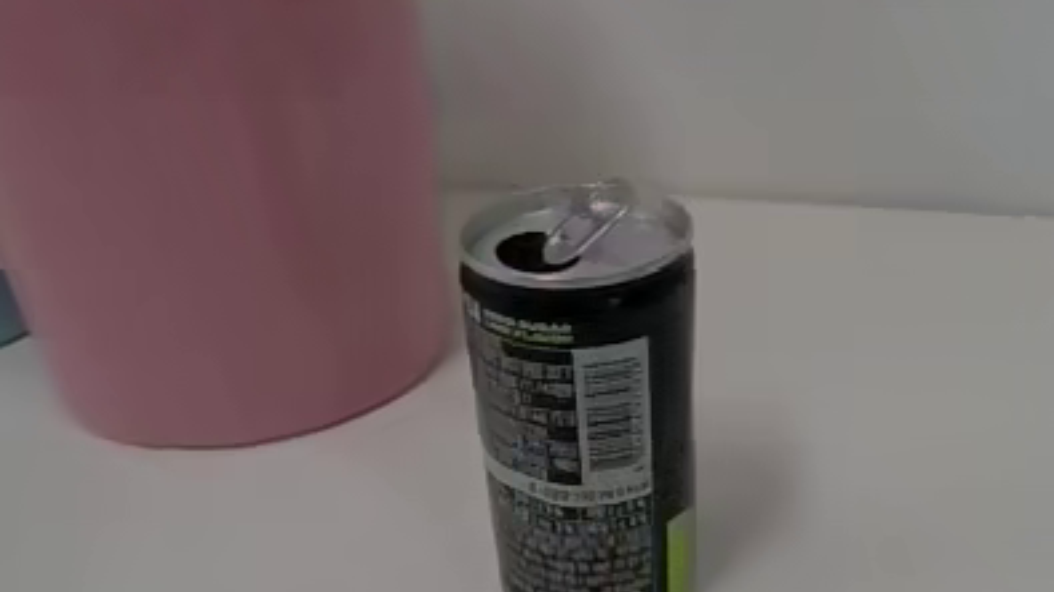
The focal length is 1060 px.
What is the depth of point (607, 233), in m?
0.230
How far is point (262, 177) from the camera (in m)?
0.306
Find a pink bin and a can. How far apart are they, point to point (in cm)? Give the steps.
Pink bin: pixel (214, 12), depth ≈ 27.7 cm
Can: pixel (583, 412), depth ≈ 22.6 cm
Difference in the image plane ≈ 14.8 cm
Depth difference = 27.7 - 22.6 = 5.1 cm
Distance = √(difference in the image plane² + depth difference²) = √(14.8² + 5.1²) = 15.7 cm
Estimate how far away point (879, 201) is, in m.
0.495
